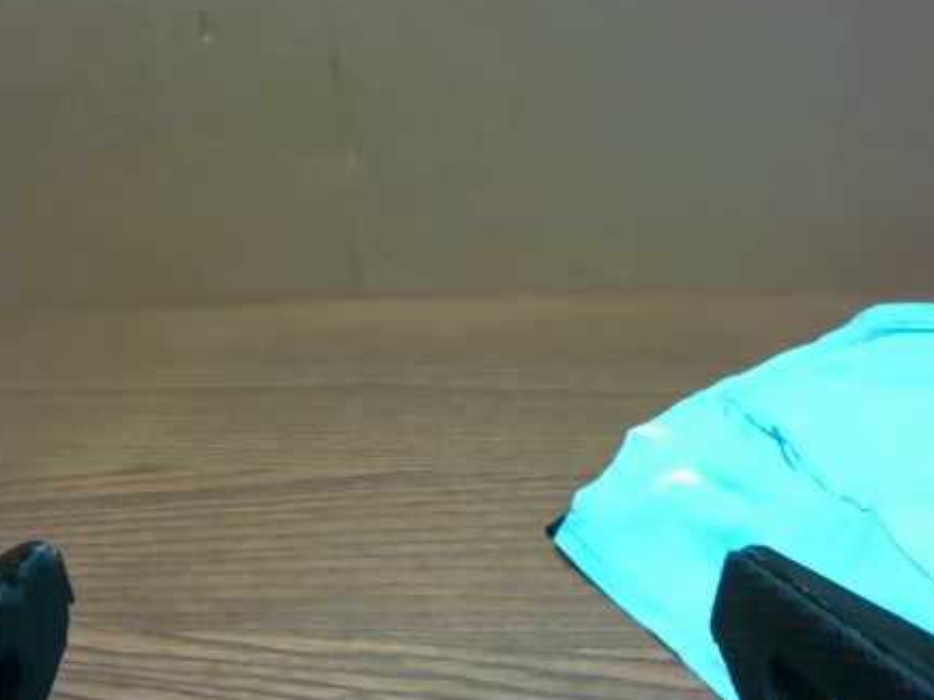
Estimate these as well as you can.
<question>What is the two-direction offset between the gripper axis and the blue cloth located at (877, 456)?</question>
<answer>Move 256mm right and 144mm down.</answer>
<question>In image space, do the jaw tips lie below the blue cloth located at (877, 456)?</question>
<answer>Yes.</answer>
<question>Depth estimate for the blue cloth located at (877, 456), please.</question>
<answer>It's roughly 366mm from the lens.</answer>
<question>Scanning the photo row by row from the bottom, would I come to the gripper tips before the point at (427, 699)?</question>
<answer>No.</answer>
